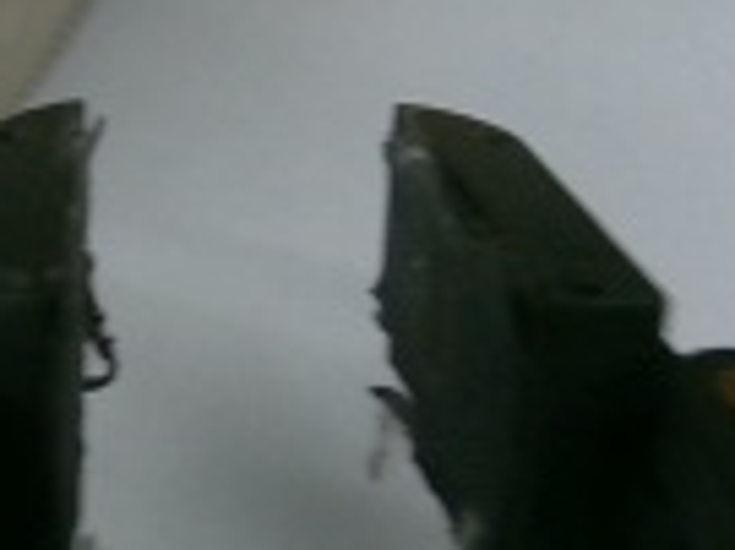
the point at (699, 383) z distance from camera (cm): 7.7
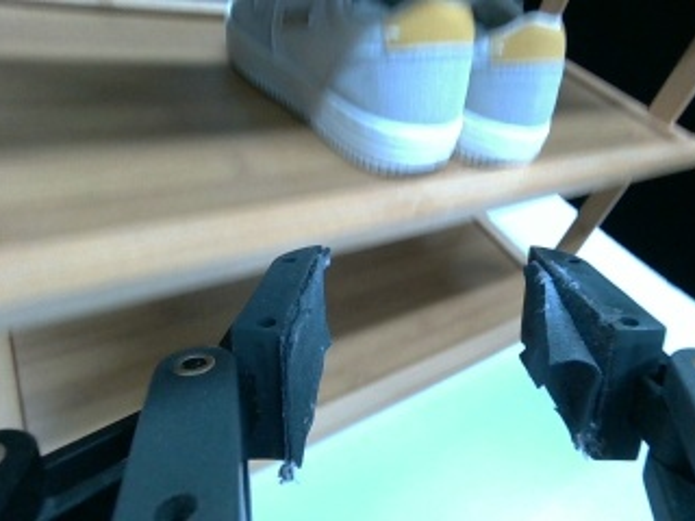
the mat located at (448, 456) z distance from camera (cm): 31.9
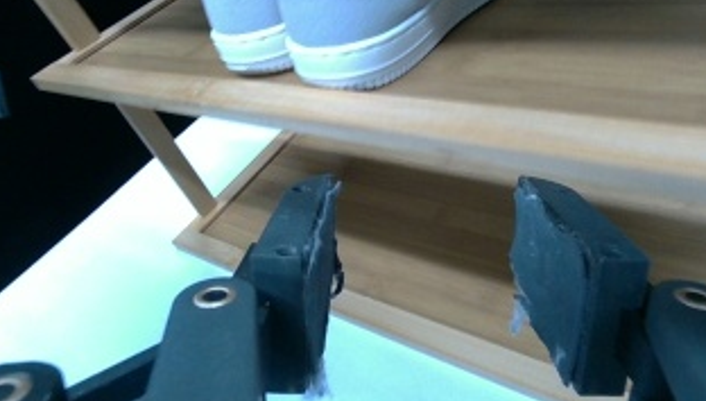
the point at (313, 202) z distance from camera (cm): 9.1
